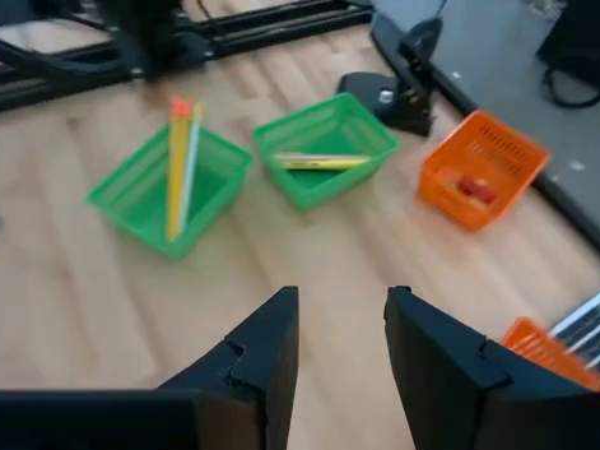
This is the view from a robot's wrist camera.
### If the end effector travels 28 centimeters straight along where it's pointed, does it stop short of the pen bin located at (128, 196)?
yes

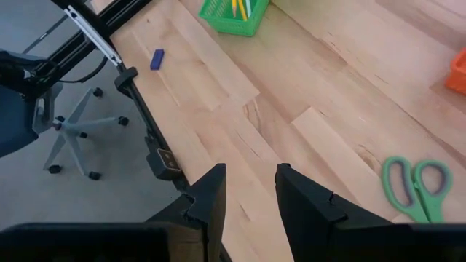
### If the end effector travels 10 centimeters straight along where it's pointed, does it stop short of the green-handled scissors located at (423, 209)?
yes

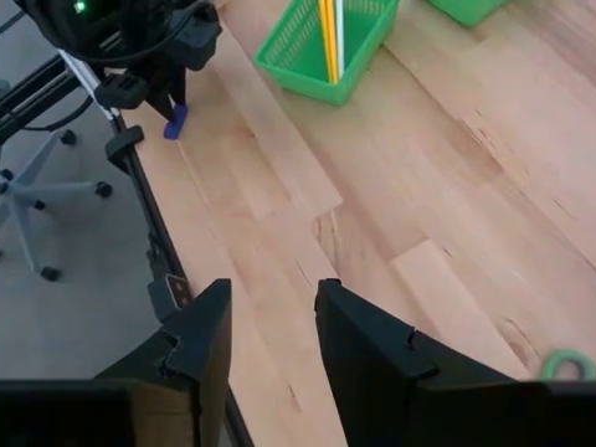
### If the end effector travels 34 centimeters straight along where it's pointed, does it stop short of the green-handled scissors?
no

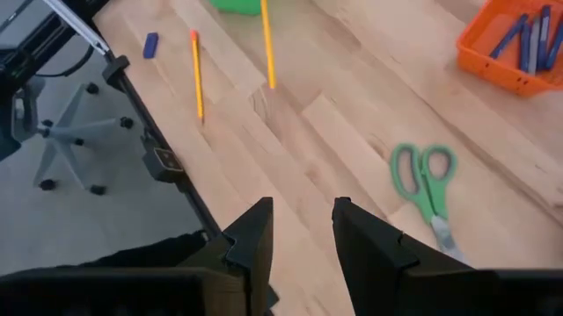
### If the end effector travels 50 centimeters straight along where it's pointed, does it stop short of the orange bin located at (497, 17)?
no

